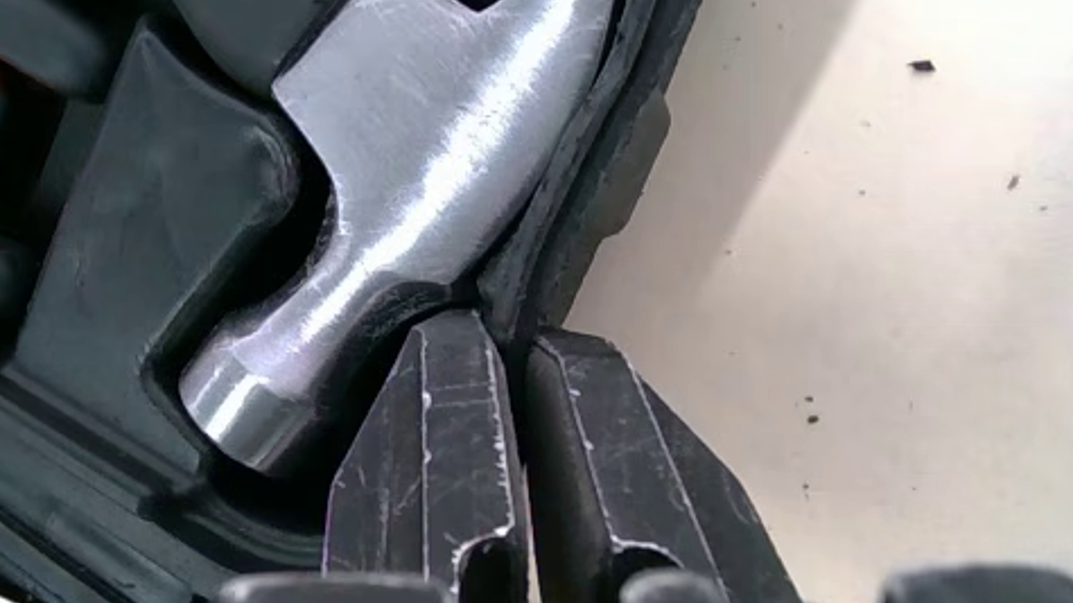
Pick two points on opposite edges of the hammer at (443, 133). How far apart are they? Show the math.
True size ~ 3.2 cm
Edges: (318, 37), (527, 198)
Size in the image = sqrt((527 - 318)**2 + (198 - 37)**2) = 264 px
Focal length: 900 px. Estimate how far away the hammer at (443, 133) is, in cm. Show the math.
Distance from the camera = focal length * true size / size in the image = 900 * 3.2 / 264 = 10.9 cm
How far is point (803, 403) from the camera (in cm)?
11.7
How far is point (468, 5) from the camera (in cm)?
10.5
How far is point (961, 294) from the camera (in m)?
0.111
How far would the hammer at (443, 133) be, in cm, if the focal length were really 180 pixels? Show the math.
Distance from the camera = focal length * true size / size in the image = 180 * 3.2 / 264 = 2.2 cm
